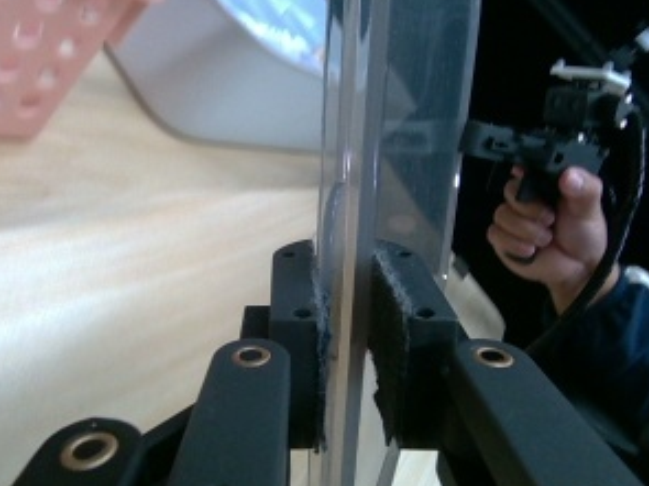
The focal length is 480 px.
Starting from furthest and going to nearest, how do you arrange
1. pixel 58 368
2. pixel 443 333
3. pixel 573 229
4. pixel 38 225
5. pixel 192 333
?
pixel 573 229
pixel 192 333
pixel 38 225
pixel 58 368
pixel 443 333

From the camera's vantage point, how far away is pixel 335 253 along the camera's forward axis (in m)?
0.09

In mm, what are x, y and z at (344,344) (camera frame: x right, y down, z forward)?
(4, 19, 88)

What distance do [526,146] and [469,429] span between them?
339 mm

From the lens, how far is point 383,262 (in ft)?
0.30

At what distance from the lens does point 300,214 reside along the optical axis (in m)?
0.34

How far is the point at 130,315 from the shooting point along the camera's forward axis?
179 millimetres

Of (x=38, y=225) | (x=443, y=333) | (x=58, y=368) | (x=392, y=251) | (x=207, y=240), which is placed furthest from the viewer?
(x=207, y=240)

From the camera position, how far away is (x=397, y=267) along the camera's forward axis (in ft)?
0.30

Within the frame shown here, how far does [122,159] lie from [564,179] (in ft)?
1.01

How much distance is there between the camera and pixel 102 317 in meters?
0.17

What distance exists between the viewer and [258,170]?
0.33 meters

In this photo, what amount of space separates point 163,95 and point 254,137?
0.239ft

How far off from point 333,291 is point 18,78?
0.14 metres

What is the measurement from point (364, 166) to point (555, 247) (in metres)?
0.37

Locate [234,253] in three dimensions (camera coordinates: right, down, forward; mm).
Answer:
(-48, 6, 251)

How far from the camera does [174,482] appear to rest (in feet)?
0.15

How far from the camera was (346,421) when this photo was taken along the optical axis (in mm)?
88

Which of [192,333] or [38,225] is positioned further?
[192,333]

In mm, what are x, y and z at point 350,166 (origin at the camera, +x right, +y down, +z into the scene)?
(4, -13, 84)

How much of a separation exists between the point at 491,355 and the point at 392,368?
16 millimetres

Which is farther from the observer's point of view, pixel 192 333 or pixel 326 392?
pixel 192 333

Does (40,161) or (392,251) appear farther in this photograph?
(40,161)
